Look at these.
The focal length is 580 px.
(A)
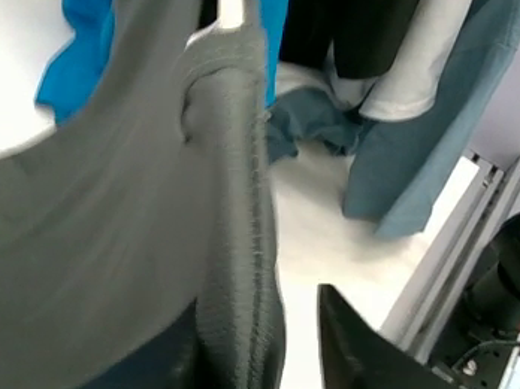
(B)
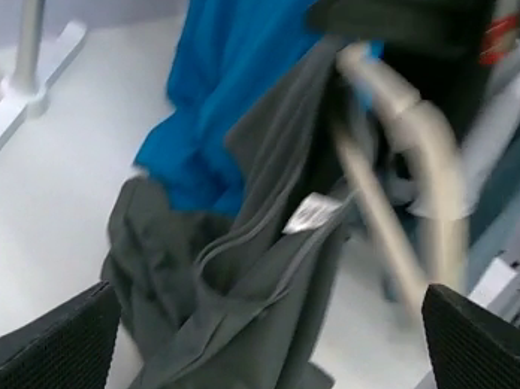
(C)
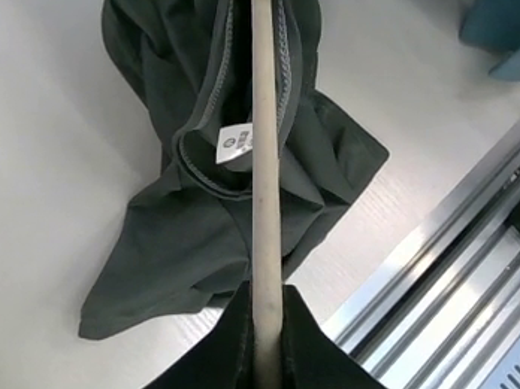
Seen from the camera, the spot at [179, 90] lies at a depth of 47.1 centimetres.
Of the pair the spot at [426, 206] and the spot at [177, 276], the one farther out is the spot at [426, 206].
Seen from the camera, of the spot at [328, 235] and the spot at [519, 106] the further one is the spot at [519, 106].
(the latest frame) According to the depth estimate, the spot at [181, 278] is 40.6 centimetres from the camera.
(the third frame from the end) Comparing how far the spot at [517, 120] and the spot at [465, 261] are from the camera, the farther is the spot at [517, 120].
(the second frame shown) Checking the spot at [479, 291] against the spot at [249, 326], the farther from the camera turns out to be the spot at [479, 291].
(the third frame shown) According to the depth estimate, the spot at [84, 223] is 44.4 centimetres from the camera.
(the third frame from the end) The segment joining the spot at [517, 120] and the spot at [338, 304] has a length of 76.6 centimetres.
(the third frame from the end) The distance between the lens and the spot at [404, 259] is 62.5 centimetres.
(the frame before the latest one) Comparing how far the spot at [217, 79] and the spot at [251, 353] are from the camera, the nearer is the spot at [251, 353].
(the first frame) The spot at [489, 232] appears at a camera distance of 69.1 centimetres.
